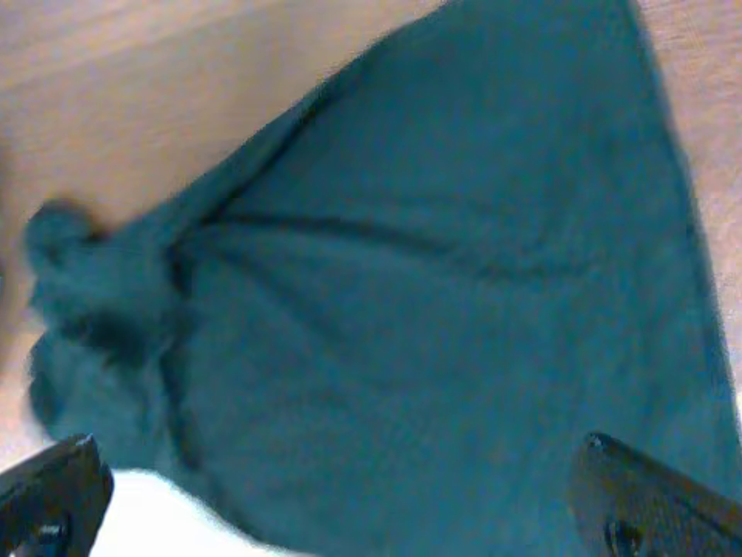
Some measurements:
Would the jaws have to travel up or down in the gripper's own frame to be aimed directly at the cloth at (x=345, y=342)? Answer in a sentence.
Move the gripper down.
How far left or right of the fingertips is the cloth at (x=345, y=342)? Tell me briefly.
5 mm right or so.
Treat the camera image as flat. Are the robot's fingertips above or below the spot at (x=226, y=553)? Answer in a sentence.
The robot's fingertips appear above the spot at (x=226, y=553) in the camera image.
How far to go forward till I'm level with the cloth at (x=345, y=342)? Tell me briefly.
224 mm in the pointing direction.
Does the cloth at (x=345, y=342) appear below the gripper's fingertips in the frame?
No.
